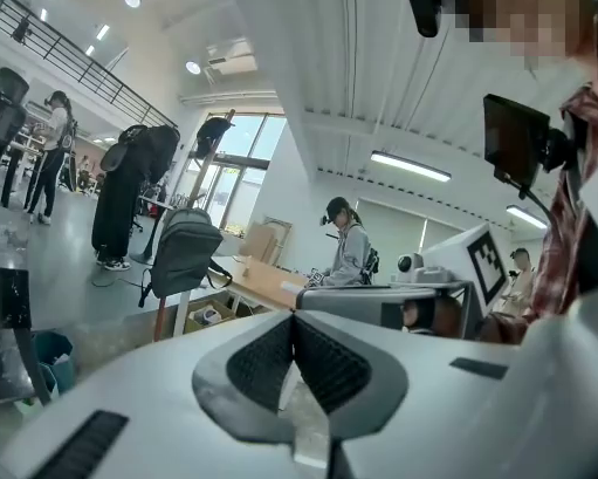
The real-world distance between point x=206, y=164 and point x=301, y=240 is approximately 3.26 metres.
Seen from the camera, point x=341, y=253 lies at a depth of 1.28 metres.
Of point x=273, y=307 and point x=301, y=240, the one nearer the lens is point x=273, y=307.
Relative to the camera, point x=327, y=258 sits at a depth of 3.88 metres.
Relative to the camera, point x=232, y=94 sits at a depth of 4.39 metres.
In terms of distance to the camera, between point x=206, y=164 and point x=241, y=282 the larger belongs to point x=241, y=282.
